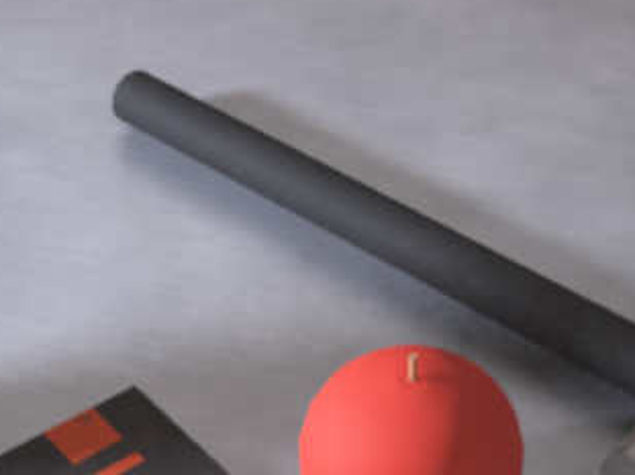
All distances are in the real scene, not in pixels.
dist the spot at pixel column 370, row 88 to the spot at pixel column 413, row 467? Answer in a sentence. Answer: The Euclidean distance from the spot at pixel column 370, row 88 to the spot at pixel column 413, row 467 measures 31.1 cm.
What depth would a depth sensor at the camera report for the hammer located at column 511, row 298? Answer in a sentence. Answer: Looking through the camera, the hammer located at column 511, row 298 is about 59.8 cm away.
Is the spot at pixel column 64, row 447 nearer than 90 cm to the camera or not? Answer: Yes.
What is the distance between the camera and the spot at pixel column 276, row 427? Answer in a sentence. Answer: The estimated depth of the spot at pixel column 276, row 427 from the camera is 57.7 cm.
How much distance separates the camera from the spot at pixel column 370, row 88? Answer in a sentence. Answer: The distance between the camera and the spot at pixel column 370, row 88 comes out to 75.6 cm.
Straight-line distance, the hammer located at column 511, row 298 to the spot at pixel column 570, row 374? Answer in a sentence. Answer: The actual distance between the hammer located at column 511, row 298 and the spot at pixel column 570, row 374 is close to 3.7 cm.
